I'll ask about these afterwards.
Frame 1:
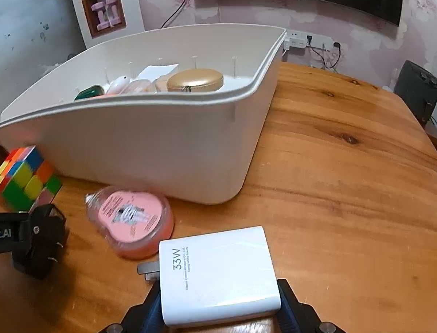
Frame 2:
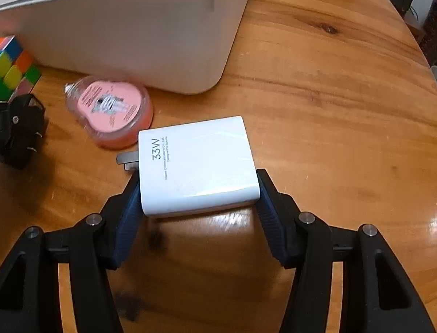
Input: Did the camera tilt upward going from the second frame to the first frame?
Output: yes
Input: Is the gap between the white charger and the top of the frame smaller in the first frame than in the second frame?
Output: no
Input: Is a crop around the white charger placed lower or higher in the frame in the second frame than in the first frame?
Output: higher
